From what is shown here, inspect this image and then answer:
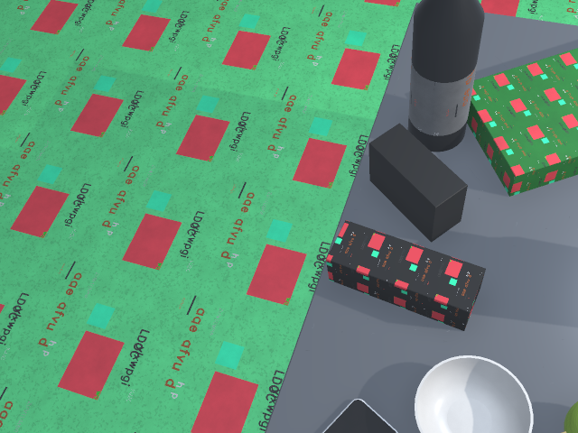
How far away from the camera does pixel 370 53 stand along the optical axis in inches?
82.30

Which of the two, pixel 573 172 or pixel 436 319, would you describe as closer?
pixel 436 319

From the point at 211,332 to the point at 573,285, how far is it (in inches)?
38.03

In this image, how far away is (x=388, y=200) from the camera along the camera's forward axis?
101.8cm

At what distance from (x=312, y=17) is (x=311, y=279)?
92.5 centimetres

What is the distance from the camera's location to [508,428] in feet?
2.695

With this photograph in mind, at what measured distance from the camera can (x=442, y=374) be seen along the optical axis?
850 millimetres

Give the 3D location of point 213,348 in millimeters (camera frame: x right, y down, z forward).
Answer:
(-181, 318, 1656)

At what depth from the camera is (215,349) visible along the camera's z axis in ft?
5.426

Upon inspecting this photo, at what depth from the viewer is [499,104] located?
102.0cm

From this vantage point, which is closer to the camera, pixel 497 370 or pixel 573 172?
pixel 497 370

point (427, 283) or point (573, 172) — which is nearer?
point (427, 283)

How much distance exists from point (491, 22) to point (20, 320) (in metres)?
1.324

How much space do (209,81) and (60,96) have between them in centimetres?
47.7

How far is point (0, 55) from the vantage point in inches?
89.61

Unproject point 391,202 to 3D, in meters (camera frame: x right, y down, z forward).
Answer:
(0.151, -0.021, 1.016)

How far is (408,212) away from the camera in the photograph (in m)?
0.981
